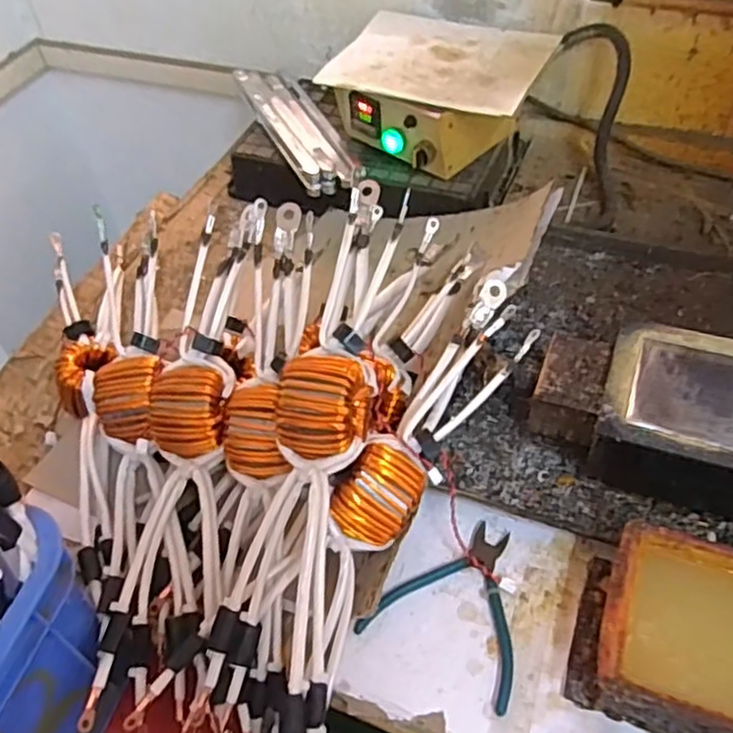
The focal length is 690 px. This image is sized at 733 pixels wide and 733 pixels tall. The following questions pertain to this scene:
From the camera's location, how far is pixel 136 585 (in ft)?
1.863

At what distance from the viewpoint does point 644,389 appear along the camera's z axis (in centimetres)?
59.1

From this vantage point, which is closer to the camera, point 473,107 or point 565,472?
point 565,472

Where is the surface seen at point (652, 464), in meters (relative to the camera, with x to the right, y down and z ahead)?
(0.242, 0.083, 0.575)

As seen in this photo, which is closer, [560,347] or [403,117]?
[560,347]

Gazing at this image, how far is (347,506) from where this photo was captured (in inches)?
22.08

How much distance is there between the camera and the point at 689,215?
905 millimetres

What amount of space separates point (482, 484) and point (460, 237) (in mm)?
309

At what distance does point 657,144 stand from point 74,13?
105.8 centimetres

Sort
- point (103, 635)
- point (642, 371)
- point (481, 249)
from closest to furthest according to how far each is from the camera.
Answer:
point (103, 635), point (642, 371), point (481, 249)

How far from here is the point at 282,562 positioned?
1.861ft

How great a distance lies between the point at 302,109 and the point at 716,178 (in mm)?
580

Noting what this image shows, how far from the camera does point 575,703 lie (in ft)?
1.632

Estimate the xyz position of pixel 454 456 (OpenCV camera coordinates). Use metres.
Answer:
(0.084, 0.087, 0.653)

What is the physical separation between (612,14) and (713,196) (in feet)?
0.875

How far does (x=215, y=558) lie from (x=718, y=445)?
42.2 centimetres

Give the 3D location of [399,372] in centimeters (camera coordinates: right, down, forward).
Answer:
(3.1, 0.7, 64.4)

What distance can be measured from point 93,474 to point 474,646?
388mm

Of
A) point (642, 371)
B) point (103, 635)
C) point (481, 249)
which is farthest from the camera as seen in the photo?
point (481, 249)

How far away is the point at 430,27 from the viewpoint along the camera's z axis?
95.0 centimetres

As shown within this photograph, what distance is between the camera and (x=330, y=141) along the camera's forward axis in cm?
93.7

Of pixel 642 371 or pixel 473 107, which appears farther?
pixel 473 107

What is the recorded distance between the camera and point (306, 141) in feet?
3.050
